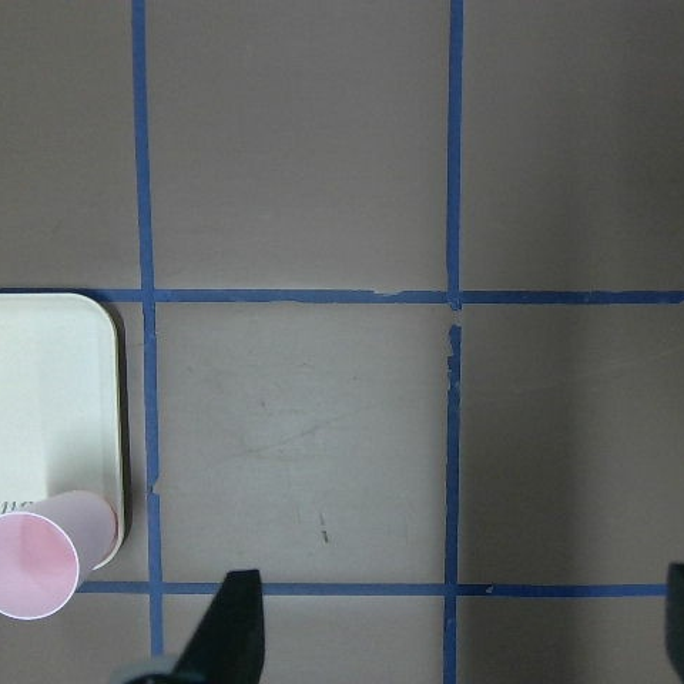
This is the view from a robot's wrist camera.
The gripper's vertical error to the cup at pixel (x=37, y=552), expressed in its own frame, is 13.2 cm down.
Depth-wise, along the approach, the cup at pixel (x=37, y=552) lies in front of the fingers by 31.1 cm.
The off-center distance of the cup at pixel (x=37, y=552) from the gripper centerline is 29.0 cm left.
